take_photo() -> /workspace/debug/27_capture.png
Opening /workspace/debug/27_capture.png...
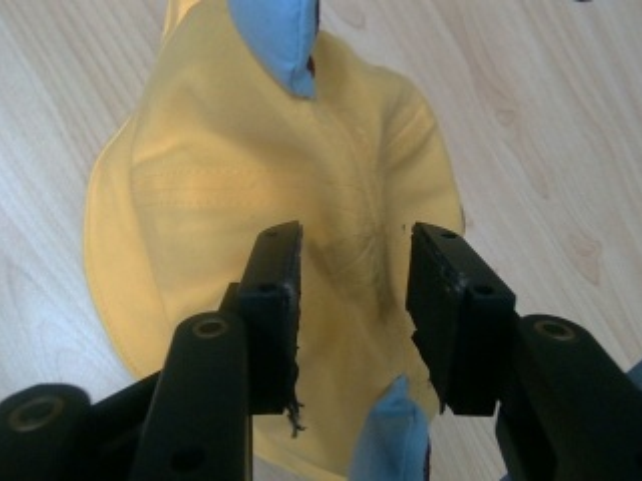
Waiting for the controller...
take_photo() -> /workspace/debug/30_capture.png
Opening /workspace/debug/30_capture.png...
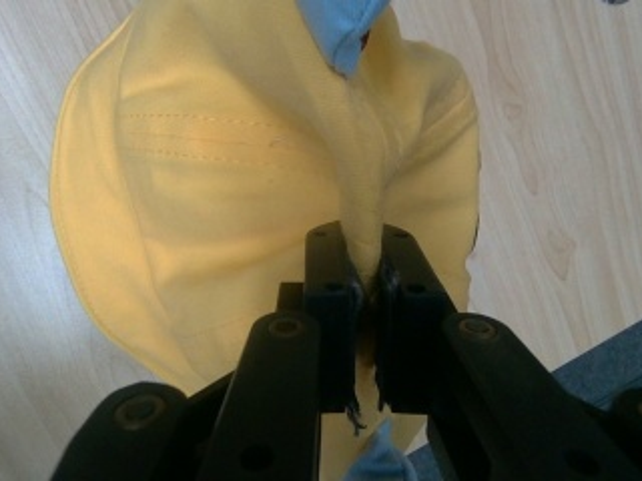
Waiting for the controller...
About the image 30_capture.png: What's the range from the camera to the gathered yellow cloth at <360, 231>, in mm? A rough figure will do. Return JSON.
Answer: {"result_mm": 94}
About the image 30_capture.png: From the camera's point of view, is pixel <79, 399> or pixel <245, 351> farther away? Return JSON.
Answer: {"result": "pixel <79, 399>"}
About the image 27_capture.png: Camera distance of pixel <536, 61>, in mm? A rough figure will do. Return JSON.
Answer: {"result_mm": 286}
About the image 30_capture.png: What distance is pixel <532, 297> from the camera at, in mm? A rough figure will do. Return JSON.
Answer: {"result_mm": 311}
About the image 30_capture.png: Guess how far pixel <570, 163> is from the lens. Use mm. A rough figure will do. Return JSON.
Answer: {"result_mm": 306}
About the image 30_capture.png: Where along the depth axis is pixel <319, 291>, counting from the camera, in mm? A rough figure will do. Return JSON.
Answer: {"result_mm": 79}
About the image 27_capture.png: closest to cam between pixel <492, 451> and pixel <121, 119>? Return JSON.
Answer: {"result": "pixel <121, 119>"}
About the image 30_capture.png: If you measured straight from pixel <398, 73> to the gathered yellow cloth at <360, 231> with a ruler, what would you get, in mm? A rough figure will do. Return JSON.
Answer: {"result_mm": 52}
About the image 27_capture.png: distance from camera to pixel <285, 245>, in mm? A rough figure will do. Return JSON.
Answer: {"result_mm": 93}
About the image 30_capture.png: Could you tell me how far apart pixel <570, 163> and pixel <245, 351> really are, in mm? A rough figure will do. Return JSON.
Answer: {"result_mm": 311}
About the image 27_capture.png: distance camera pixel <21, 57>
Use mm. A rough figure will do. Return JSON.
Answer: {"result_mm": 206}
